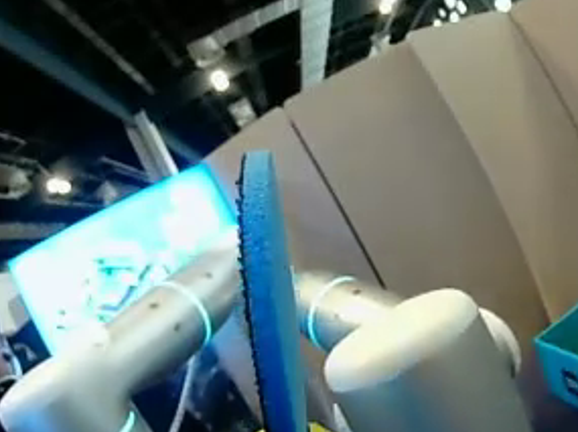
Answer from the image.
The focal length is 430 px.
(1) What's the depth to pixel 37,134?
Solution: 17 ft
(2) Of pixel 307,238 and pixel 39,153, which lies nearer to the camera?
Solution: pixel 307,238
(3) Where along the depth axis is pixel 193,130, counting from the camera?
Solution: 22 ft
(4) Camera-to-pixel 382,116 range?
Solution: 6 ft
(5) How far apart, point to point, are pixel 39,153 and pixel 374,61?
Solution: 17 ft
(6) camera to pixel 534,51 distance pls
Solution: 6 ft
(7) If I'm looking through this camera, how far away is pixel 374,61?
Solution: 6 ft
